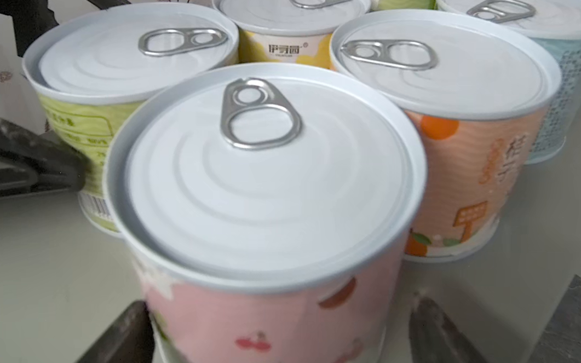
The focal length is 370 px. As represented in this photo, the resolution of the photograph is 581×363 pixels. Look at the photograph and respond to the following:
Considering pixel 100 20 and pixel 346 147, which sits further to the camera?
pixel 100 20

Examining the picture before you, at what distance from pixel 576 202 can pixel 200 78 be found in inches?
6.34

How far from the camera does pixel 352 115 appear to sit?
0.101 m

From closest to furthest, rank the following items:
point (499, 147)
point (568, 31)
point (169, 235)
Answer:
point (169, 235) → point (499, 147) → point (568, 31)

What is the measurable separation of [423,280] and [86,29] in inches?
6.18

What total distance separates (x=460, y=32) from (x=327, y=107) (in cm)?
7.8

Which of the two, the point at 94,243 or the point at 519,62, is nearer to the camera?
the point at 519,62

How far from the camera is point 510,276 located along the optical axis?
0.139 m

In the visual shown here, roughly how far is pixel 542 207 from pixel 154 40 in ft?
0.558

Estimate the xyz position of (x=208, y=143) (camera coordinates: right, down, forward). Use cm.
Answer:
(-2.1, -1.0, 9.4)

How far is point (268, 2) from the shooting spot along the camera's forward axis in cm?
16.9

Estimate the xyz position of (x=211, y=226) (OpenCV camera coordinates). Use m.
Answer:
(-0.016, 0.008, 0.076)

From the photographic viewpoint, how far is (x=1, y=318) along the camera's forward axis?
128 millimetres

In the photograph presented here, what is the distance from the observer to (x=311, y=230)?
76 millimetres

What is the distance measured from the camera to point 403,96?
0.360ft

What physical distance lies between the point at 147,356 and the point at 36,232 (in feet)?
0.278

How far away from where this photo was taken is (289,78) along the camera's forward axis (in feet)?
0.378

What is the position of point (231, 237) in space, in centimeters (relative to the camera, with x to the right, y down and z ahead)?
(-1.1, 1.0, 7.5)

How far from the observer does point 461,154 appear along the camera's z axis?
11.1cm

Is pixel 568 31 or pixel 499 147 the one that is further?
pixel 568 31

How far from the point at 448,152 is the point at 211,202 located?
0.071 meters

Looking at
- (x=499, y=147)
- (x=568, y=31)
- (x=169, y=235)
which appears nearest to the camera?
(x=169, y=235)

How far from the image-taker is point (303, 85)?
112 millimetres
